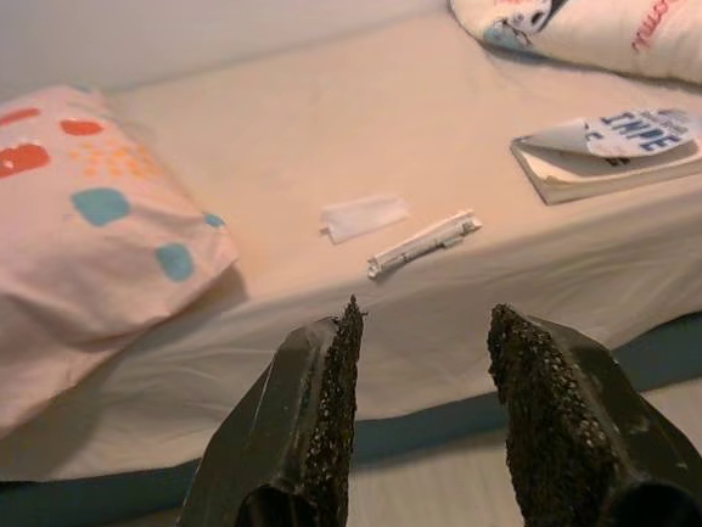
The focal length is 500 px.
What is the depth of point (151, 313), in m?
0.563
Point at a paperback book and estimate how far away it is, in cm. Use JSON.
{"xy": [616, 152], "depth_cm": 59.5}
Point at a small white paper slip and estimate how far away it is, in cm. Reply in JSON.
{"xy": [365, 216], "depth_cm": 66.4}
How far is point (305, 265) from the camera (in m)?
0.618
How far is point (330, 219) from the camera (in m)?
0.671
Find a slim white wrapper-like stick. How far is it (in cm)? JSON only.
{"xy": [423, 244], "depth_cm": 59.4}
